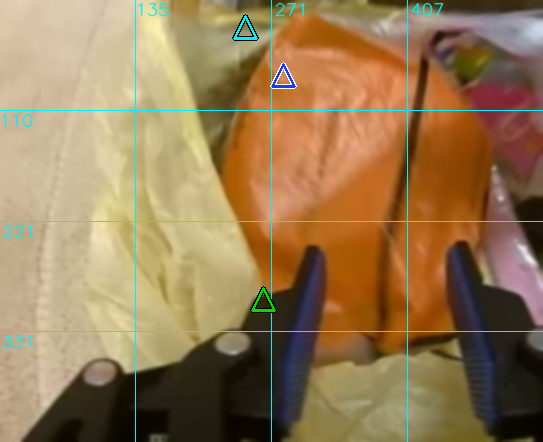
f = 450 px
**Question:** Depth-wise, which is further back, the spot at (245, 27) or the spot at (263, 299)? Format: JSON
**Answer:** {"result": "spot at (245, 27)"}

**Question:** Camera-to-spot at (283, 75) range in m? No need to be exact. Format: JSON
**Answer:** {"result_m": 0.18}

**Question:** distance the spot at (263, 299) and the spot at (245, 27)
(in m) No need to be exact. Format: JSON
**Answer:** {"result_m": 0.15}

